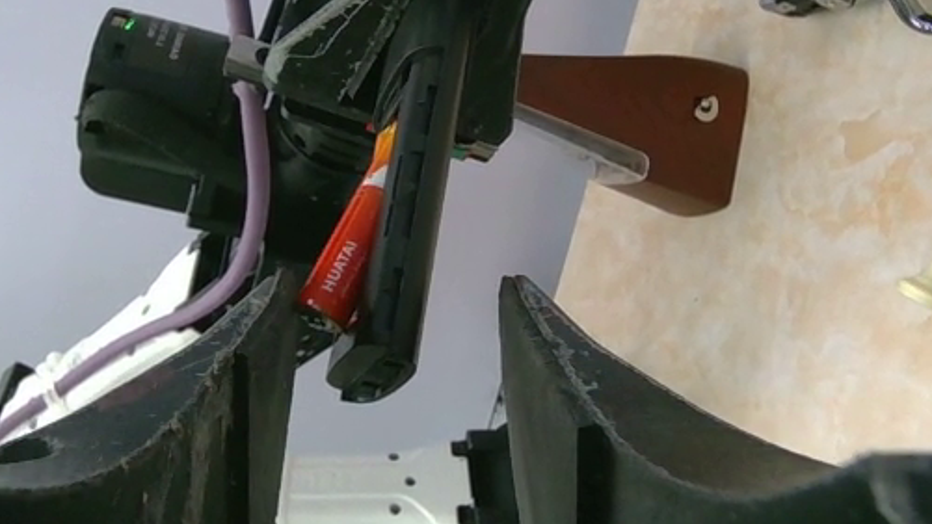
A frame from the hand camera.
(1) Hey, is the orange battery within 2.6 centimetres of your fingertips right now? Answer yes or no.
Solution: yes
